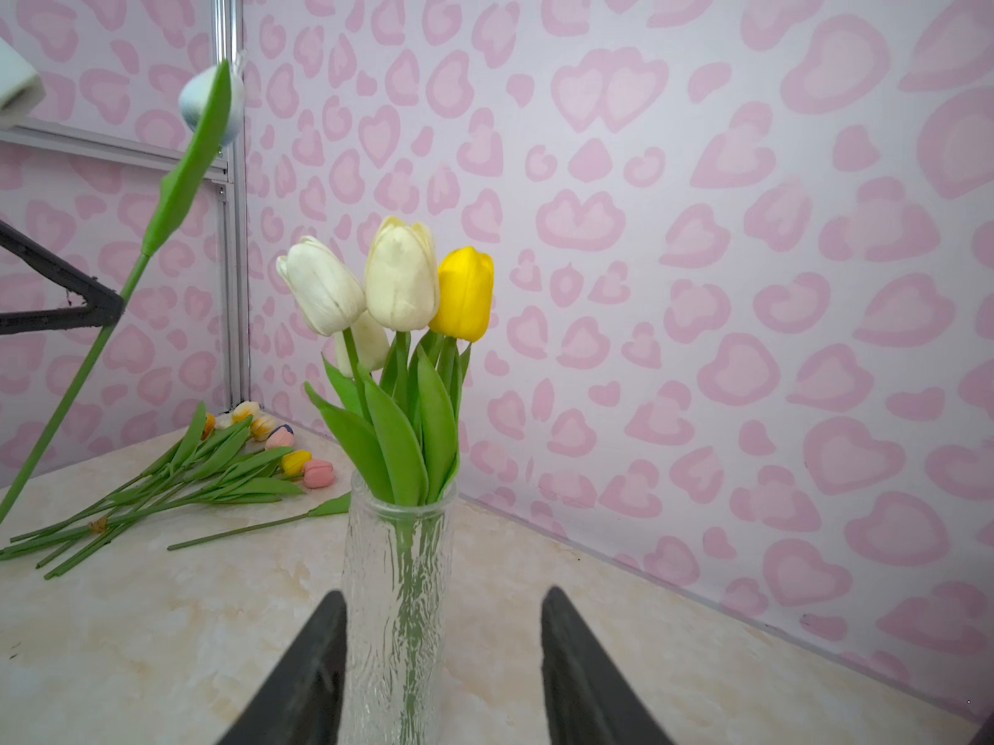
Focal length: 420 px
Looking through the camera, the white tulip at (327, 290) is about 20 centimetres away.
The end effector points straight at the white tulip at (327, 290) after shifting 5 centimetres left and 3 centimetres up.
Relative to the camera, the vase sits at a depth of 23 centimetres.
Seen from the wrist camera, the vase is offset from the fingertips by 2 centimetres left.
